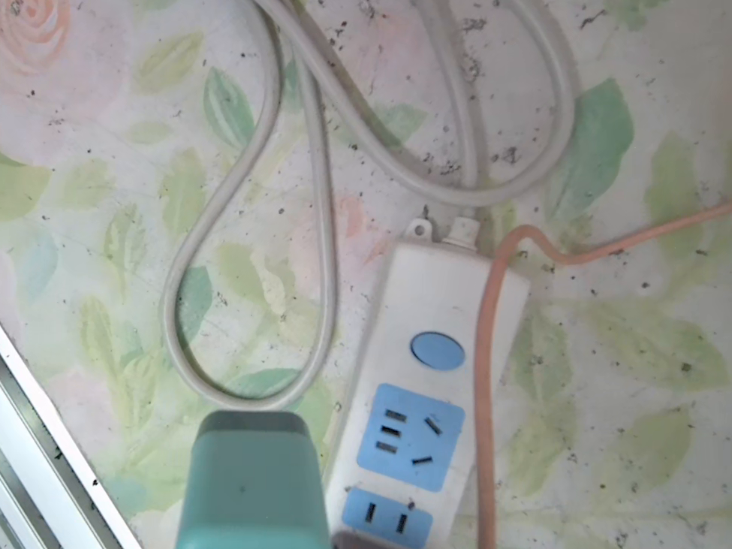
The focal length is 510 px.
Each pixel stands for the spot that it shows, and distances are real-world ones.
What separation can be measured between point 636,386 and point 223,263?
0.180 metres

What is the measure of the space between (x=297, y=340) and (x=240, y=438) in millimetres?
127

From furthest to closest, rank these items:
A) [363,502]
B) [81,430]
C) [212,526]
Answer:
[81,430] → [363,502] → [212,526]

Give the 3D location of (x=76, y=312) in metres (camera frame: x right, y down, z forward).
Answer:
(-0.141, 0.018, 0.221)

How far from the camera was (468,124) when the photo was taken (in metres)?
0.212

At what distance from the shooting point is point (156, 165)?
219 millimetres

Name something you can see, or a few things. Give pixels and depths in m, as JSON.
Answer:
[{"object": "teal plug", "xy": [252, 502], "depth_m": 0.083}, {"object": "white power strip", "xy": [426, 300], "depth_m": 0.200}]

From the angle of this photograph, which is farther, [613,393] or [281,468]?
[613,393]

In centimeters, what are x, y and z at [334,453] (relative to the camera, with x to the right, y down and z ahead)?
(-1.5, 7.0, 20.9)

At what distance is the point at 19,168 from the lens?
0.215m

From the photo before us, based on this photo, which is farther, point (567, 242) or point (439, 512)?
point (567, 242)

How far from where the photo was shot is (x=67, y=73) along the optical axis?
21.3cm

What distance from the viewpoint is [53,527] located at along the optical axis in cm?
22.9

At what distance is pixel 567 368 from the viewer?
0.772 ft

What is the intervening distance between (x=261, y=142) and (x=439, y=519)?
162mm

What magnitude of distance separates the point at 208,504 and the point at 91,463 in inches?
7.47

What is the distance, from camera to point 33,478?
8.95 inches

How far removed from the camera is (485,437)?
8.17 inches
